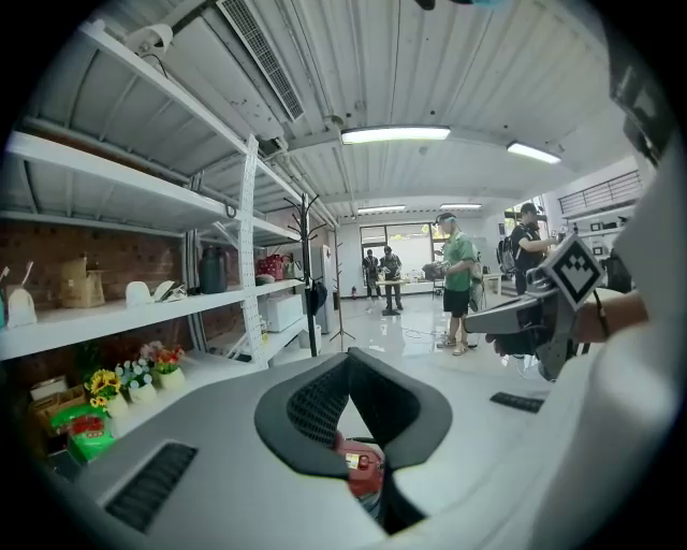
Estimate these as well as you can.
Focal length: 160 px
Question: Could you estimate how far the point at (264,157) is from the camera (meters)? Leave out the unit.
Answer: 1.58

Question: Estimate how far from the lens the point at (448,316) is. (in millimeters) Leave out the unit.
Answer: 2930

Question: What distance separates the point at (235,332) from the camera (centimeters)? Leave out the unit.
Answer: 123

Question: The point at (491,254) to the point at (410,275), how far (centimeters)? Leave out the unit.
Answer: 302

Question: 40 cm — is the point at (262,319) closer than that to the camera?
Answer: no

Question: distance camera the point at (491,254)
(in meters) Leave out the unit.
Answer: 4.40

